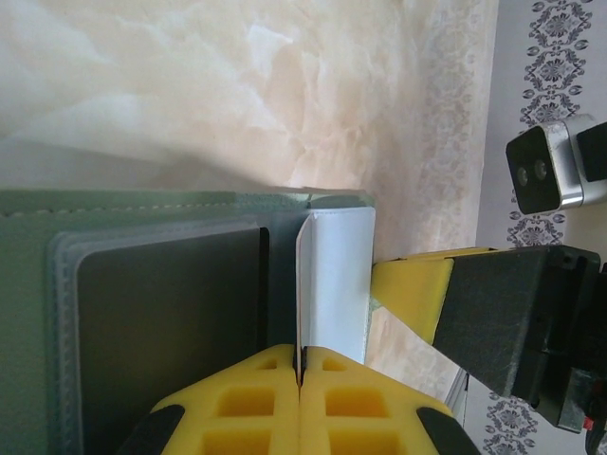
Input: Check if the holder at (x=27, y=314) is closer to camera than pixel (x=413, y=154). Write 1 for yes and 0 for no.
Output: 1
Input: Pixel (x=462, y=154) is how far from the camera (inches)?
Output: approximately 14.9 in
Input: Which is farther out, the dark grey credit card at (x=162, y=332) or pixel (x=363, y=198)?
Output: pixel (x=363, y=198)
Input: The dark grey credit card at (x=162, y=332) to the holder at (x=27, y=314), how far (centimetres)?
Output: approximately 2.6 cm
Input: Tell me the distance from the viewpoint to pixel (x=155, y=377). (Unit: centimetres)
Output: approximately 7.8 cm
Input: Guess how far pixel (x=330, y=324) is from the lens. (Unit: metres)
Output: approximately 0.139 m
